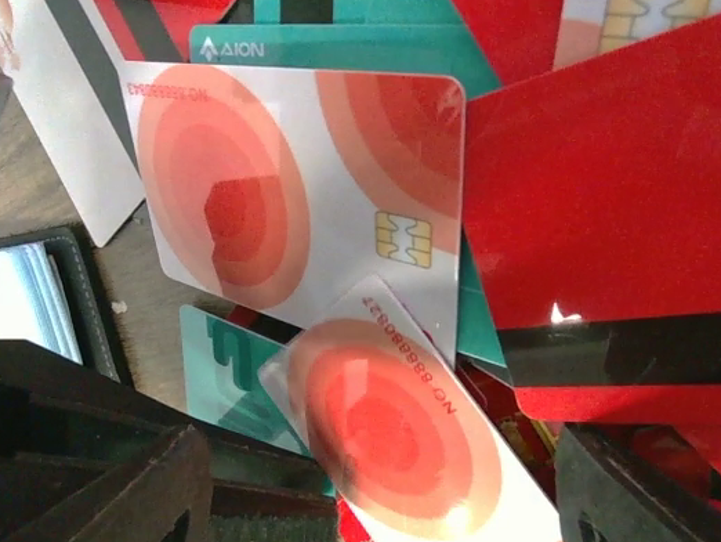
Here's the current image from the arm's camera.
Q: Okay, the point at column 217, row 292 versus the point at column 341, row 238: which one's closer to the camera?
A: the point at column 341, row 238
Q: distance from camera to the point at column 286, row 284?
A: 11.7 cm
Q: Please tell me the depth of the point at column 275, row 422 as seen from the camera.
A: 13.9 cm
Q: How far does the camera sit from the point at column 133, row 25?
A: 12.8 cm
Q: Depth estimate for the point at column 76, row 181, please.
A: 16.4 cm
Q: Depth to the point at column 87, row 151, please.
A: 15.5 cm
